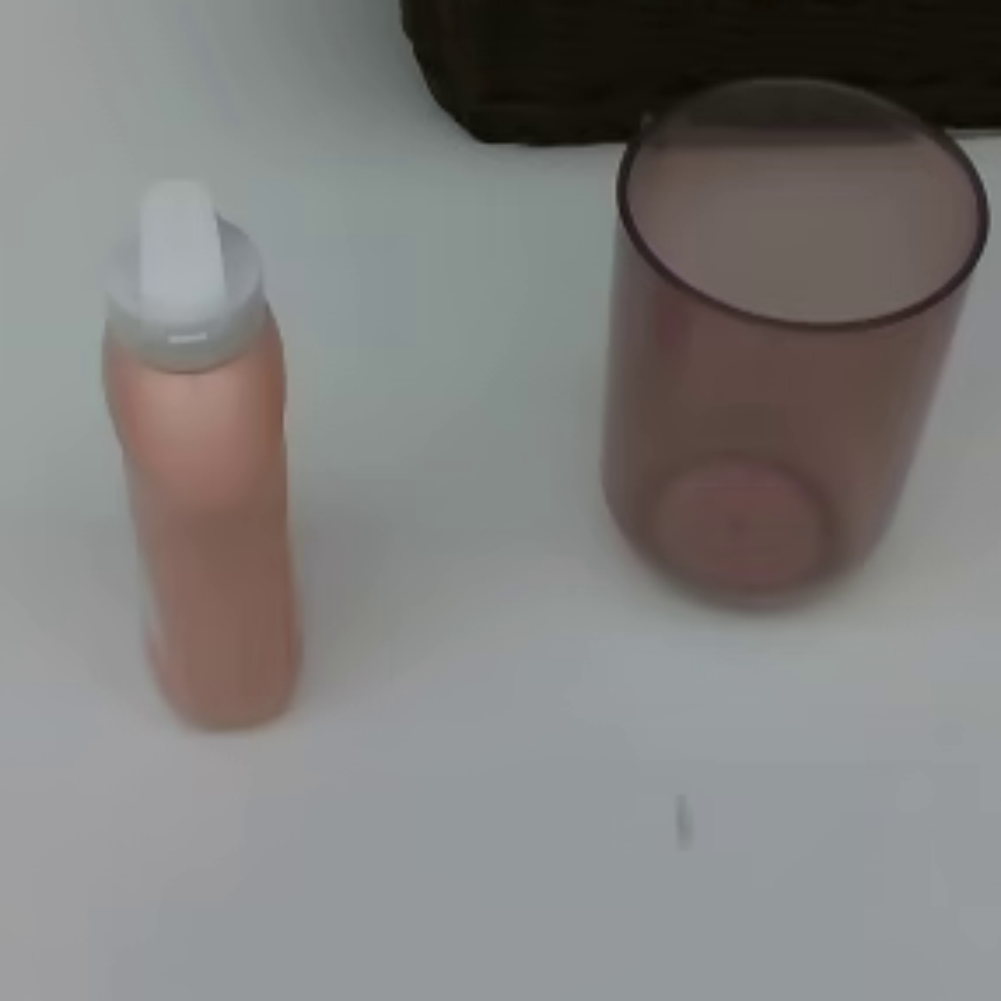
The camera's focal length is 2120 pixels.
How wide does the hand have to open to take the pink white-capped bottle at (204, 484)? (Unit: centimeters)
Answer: approx. 3.0 cm
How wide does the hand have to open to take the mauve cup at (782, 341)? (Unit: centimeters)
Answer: approx. 6.4 cm
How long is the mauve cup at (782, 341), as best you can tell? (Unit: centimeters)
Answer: approx. 11.0 cm
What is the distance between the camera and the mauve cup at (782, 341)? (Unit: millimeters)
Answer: approx. 383 mm
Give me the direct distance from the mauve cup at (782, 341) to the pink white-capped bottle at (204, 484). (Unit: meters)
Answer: approx. 0.107 m
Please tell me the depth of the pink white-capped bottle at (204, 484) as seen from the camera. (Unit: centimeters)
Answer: approx. 38.3 cm
